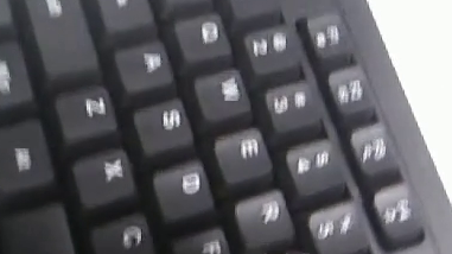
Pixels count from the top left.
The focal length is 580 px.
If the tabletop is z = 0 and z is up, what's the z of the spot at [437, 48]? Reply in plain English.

The spot at [437, 48] is 0.000m above the tabletop.

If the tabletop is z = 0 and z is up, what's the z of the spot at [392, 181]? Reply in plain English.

The spot at [392, 181] is 0.023m above the tabletop.

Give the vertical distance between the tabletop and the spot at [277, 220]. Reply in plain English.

The spot at [277, 220] is 0.023m above the tabletop.

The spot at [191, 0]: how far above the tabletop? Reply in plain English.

Measured up from the tabletop, the spot at [191, 0] is at 0.023m.

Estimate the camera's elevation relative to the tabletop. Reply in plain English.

The lens's height over the tabletop is 0.180m.

